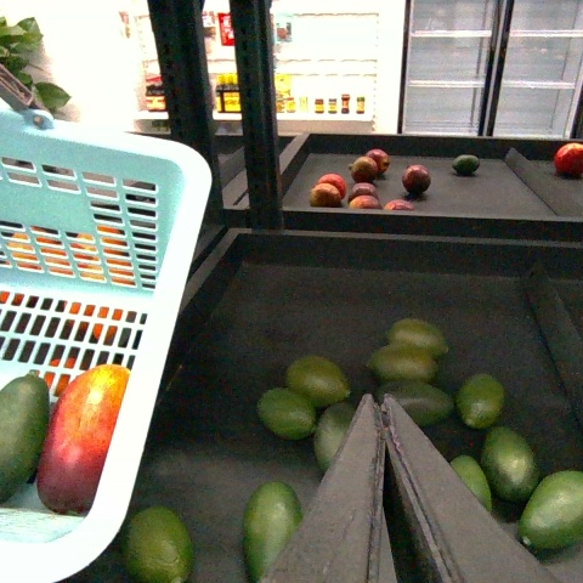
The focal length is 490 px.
Prompt: The avocado at pixel [0, 443]: left or right of the hand?
1. right
2. left
Response: 2.

Prompt: Camera distance of the avocado at pixel [0, 443]?
1. 0.371 meters
2. 0.189 meters
Response: 1.

Prompt: The avocado at pixel [0, 443]: does the gripper go up or down in its camera picture to point straight at it?
1. up
2. down
Response: 2.

Prompt: left or right for the basket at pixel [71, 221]
1. left
2. right
Response: 1.

